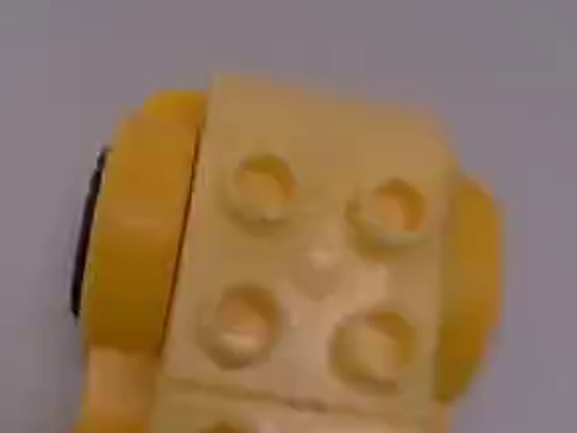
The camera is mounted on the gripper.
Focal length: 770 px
So how much further back is the point at (516, 32) than the point at (139, 303), then, in cm?
7.0 cm

So how much further back is the point at (60, 68) than the point at (279, 258), then, in cm?
4.8 cm

So how much further back is the point at (408, 60) than the point at (400, 143), then, in cm?
5.5 cm

Has the point at (247, 190) got more than 21 cm of space between it and the camera?
no

I need the actual distance from the point at (60, 68) to the point at (247, 190), not the on-screen one. (Unit: cm)
6.3 cm

